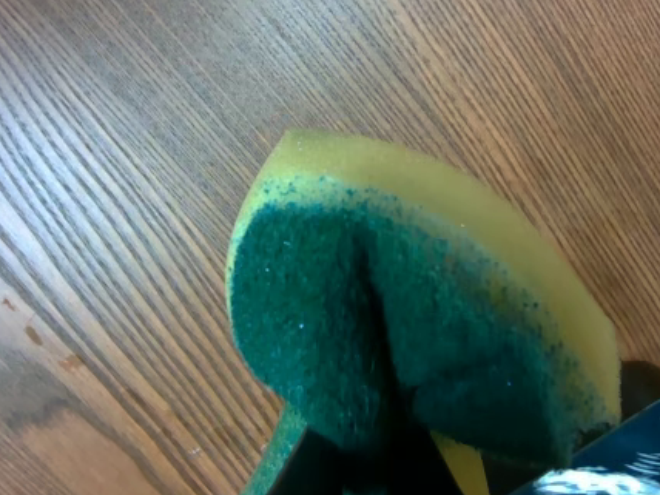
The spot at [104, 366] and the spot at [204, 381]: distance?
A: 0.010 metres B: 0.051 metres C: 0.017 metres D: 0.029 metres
B
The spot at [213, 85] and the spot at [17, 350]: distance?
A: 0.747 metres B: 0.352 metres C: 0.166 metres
C
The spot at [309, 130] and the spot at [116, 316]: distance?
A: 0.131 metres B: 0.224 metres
A
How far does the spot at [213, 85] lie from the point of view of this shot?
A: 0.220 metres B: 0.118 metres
A
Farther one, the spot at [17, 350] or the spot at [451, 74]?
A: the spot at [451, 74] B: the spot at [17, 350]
B
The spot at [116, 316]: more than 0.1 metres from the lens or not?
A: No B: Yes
B
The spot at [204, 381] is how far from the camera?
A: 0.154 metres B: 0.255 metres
B
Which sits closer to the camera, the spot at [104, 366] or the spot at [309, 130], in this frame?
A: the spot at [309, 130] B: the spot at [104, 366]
A
